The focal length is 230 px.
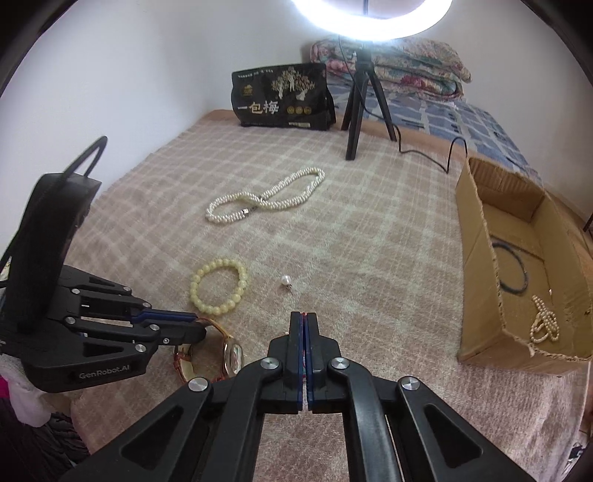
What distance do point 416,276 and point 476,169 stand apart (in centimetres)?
20.0

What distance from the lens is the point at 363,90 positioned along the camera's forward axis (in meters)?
0.28

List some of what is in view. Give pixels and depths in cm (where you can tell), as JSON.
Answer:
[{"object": "ring-light tripod", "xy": [358, 111]}, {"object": "pearl string", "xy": [543, 323]}, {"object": "dark ring", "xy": [513, 271]}, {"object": "open cardboard box", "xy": [478, 260], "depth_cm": 15.2}, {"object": "black bag", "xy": [282, 96], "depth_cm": 39.4}]

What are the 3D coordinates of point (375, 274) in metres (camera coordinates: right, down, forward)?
(0.070, 0.015, 0.200)

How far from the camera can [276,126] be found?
17.58 inches

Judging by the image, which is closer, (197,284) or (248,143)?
(197,284)

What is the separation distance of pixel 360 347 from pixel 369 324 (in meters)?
0.02

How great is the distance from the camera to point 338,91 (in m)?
0.75

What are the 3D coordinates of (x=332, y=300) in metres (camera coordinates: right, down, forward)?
(0.029, 0.036, 0.189)

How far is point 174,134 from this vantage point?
506mm

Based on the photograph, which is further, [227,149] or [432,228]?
[227,149]

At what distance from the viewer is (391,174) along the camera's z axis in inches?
11.81

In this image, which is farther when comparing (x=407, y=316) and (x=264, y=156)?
(x=264, y=156)

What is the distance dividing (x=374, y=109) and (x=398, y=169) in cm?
41.4

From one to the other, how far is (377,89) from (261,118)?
26.4 cm

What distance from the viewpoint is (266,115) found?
16.97 inches

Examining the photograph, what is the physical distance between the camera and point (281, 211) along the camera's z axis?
266 mm

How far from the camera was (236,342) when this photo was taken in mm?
166
